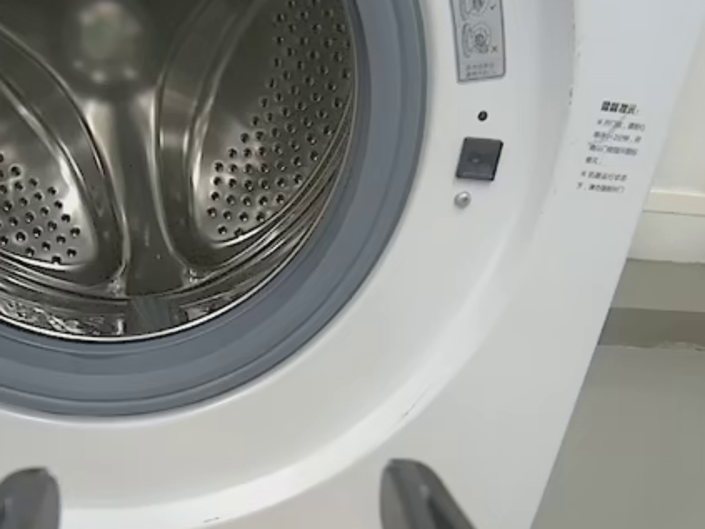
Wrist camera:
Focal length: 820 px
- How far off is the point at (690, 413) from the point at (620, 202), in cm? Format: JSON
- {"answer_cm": 93.8}
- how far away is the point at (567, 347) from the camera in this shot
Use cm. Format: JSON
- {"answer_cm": 47.6}
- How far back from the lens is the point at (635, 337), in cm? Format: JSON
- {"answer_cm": 144.2}
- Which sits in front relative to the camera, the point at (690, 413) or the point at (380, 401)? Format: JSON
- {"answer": "point at (380, 401)"}
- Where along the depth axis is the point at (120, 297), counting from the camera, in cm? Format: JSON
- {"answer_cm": 46.5}
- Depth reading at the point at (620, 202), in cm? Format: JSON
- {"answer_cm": 44.9}
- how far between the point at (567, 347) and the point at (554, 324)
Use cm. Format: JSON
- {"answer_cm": 1.7}
